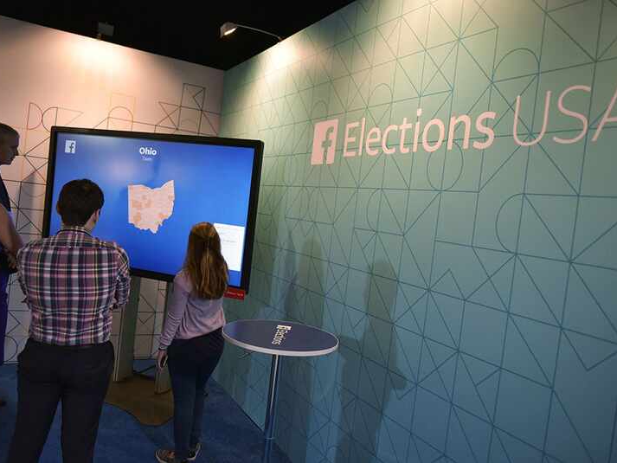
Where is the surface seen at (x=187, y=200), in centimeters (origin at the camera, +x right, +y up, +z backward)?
(-77, 20, -312)

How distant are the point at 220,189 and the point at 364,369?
4.60 ft

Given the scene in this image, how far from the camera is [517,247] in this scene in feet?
5.61

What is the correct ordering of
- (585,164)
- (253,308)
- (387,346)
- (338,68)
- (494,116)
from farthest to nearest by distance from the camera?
(253,308) > (338,68) > (387,346) > (494,116) > (585,164)

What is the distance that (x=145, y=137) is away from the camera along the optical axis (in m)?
3.23

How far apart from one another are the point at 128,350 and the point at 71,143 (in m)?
1.58

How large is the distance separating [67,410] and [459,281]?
1.55 metres

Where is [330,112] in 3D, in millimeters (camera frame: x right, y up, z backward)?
(125, 673, -2793)

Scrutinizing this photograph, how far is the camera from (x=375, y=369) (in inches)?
90.9

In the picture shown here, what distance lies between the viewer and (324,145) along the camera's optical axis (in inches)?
111

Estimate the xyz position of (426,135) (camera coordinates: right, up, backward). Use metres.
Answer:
(0.50, 0.41, -2.13)

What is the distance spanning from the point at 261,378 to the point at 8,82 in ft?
9.36

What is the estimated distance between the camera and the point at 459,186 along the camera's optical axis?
6.40 ft

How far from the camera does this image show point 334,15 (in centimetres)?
284

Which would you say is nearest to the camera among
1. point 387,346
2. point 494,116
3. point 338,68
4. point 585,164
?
point 585,164

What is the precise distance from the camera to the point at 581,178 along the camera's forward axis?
154cm

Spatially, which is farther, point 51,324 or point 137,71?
point 137,71

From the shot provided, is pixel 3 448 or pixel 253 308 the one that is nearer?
pixel 3 448

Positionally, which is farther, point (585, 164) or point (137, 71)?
point (137, 71)

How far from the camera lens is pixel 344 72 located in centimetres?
272

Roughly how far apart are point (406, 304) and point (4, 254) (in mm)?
1800

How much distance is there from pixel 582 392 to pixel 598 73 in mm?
949

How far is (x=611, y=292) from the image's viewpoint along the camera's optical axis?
145 cm
